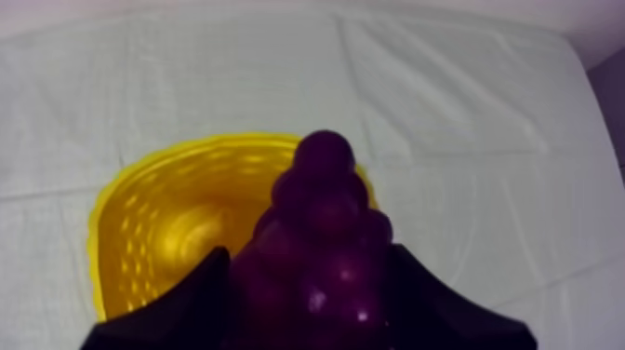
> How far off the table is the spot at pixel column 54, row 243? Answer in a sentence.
Measured up from the table, the spot at pixel column 54, row 243 is at 0 mm.
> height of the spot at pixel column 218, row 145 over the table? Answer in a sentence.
Measured up from the table, the spot at pixel column 218, row 145 is at 98 mm.
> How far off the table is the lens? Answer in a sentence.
The lens's height over the table is 310 mm.
